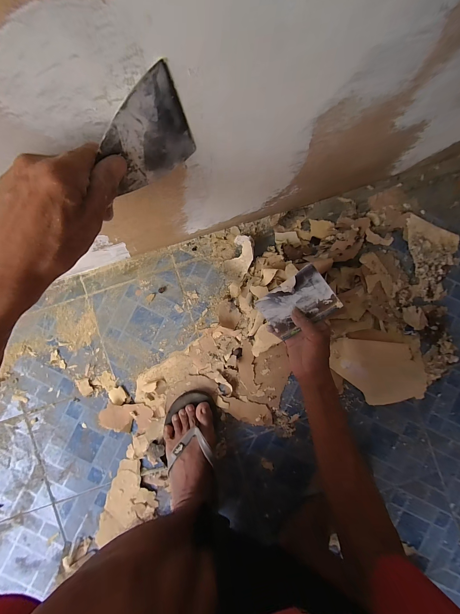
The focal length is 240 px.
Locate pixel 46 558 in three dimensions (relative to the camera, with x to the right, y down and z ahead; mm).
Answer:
(-390, 536, 510)

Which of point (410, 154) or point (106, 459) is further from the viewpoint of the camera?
point (106, 459)

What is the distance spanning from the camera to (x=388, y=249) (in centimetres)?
52.6

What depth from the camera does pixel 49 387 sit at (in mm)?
514

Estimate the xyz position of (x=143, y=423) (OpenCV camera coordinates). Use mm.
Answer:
(-185, 249, 512)

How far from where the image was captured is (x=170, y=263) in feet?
1.71

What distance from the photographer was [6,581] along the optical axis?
511 mm

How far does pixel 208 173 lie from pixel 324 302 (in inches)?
10.28

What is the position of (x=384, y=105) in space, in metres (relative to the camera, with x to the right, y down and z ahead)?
(0.182, -0.238, 0.282)

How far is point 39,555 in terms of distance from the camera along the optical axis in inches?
20.12

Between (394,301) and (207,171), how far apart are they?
18.38 inches

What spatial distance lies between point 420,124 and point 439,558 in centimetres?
85.7

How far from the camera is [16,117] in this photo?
6.57 inches

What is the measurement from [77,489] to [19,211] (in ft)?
1.98

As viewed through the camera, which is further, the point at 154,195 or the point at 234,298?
the point at 234,298

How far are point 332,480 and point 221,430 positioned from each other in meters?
0.24

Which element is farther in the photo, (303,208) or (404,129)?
(303,208)

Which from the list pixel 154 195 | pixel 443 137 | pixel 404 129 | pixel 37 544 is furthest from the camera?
pixel 37 544

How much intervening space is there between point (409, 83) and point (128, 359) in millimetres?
599

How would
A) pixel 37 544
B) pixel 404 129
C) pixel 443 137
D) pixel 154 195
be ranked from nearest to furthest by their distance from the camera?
pixel 154 195 < pixel 404 129 < pixel 443 137 < pixel 37 544

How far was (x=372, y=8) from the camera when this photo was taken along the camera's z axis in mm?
178

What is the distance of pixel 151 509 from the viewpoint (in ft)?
1.68

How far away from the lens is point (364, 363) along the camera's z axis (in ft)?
1.64
